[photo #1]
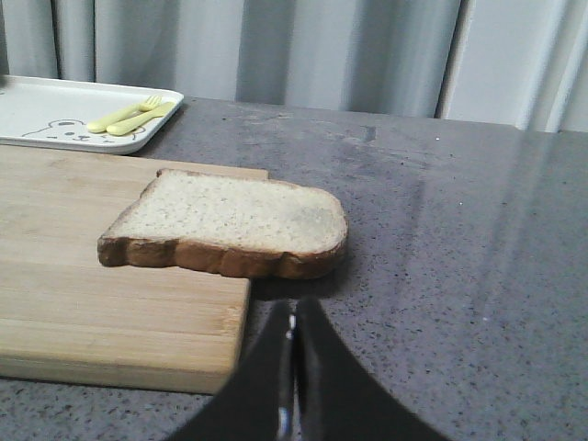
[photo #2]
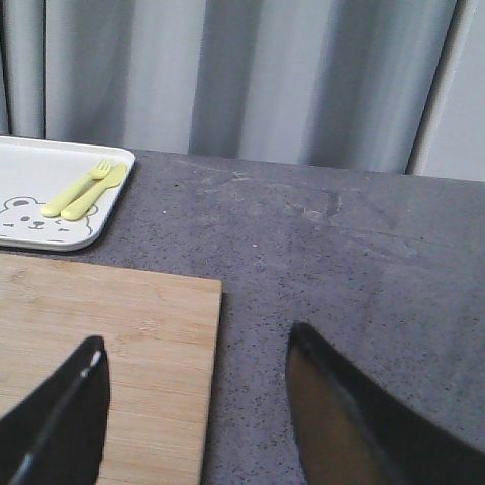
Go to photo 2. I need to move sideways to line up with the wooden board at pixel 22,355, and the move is 4.8 in left.
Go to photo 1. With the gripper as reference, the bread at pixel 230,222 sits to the left.
